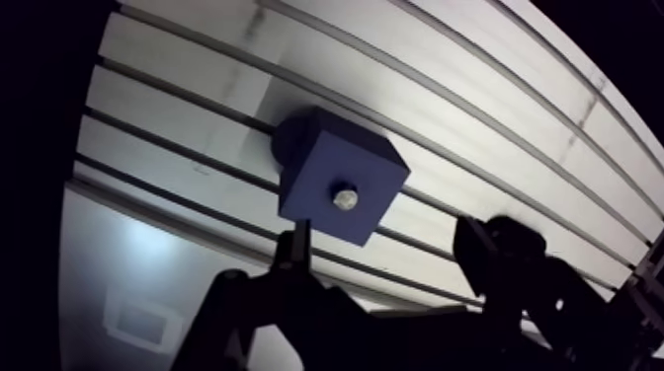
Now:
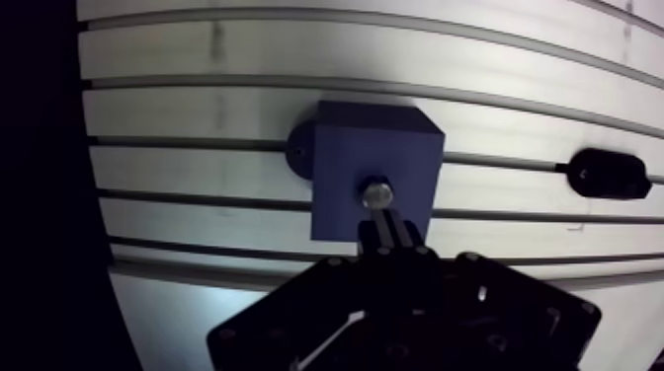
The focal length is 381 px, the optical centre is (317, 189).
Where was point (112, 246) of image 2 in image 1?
[76, 162]
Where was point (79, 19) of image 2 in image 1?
out of view
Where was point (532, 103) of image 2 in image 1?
[476, 167]
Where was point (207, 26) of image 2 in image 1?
[254, 7]
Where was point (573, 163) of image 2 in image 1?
[490, 223]
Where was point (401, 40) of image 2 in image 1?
[399, 84]
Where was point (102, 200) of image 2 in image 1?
[85, 118]
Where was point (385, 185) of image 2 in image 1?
[355, 194]
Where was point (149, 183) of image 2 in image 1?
[139, 118]
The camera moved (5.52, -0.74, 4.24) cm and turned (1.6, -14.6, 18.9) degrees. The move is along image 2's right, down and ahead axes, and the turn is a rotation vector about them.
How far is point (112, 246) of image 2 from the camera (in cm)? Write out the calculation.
In image 1: (76, 162)
Lens distortion: too large to triangulate
Depth by eye ~ 33.3 cm
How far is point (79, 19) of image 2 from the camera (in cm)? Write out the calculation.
In image 1: out of view, so can't triangulate
Depth by eye ~ 24.2 cm
